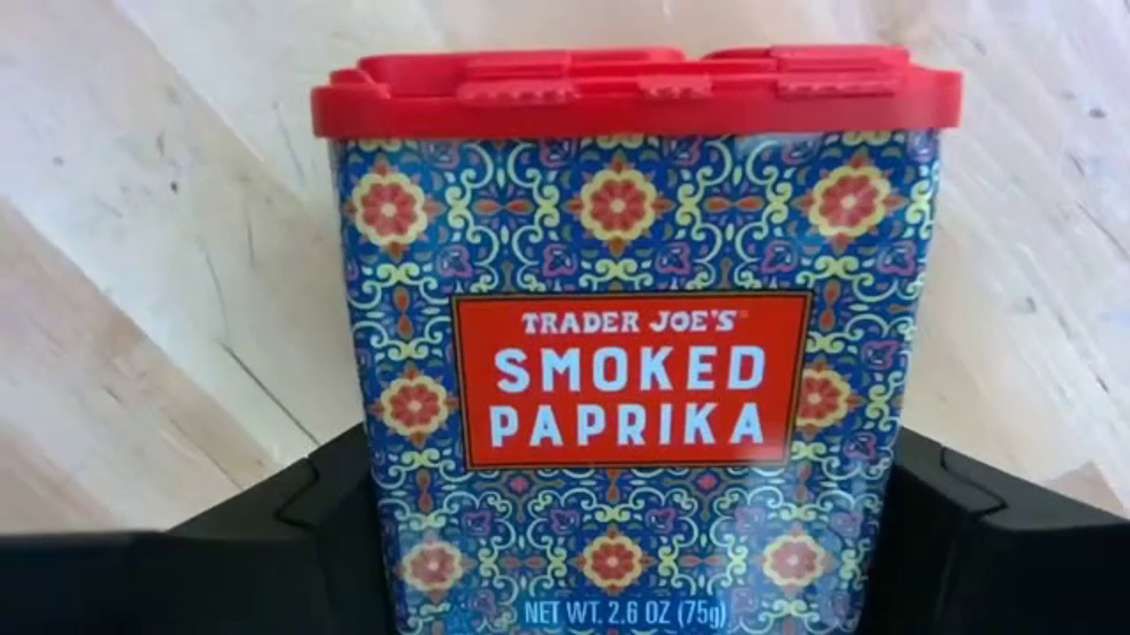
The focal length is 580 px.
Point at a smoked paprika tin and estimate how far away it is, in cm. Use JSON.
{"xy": [638, 214], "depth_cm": 5.7}
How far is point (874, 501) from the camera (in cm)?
6.7
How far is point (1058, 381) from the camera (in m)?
0.105
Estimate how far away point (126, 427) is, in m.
0.127
